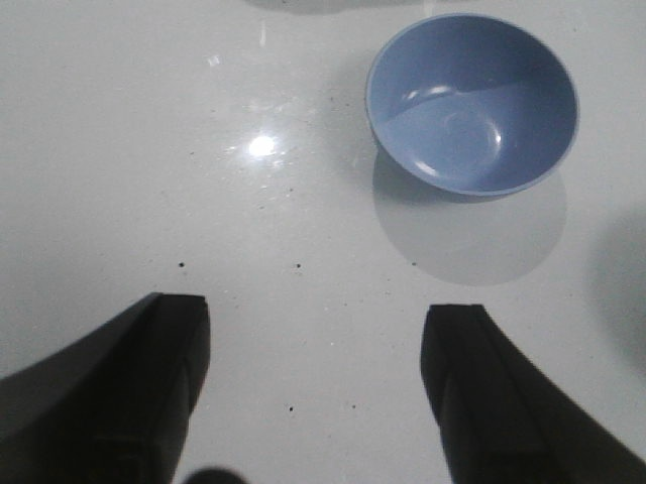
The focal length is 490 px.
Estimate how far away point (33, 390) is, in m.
0.074
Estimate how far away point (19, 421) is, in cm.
6.8
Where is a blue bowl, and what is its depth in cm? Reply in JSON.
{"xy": [471, 101], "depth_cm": 37.0}
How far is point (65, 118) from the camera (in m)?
0.371
